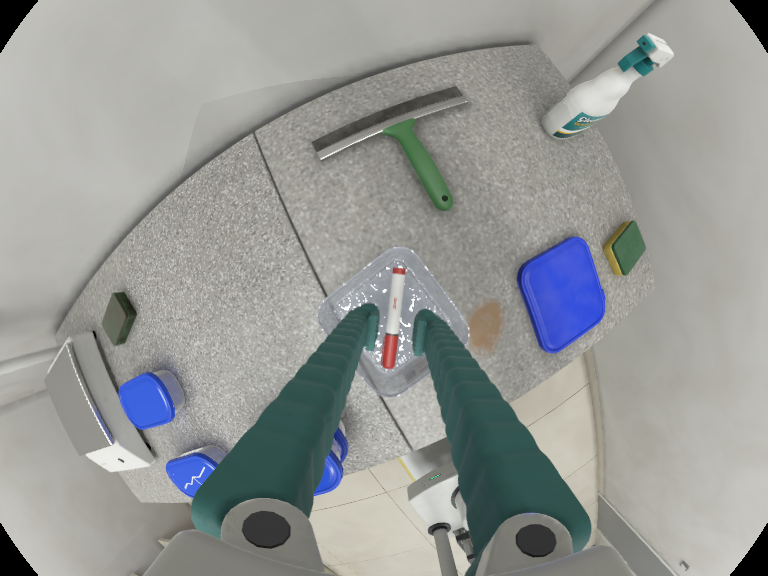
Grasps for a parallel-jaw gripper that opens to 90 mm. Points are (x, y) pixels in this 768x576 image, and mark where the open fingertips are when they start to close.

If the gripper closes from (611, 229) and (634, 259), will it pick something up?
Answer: Yes

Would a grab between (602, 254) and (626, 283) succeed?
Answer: No

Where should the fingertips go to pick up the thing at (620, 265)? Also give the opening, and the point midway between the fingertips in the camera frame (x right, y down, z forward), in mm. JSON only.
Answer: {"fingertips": [[603, 240], [616, 280]], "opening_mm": 79, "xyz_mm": [400, -48, 360]}

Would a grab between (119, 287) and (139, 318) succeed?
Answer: Yes

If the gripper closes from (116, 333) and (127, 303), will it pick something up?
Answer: No

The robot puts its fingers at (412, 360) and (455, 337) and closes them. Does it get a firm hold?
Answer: No

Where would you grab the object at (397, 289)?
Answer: [[379, 316], [407, 319]]

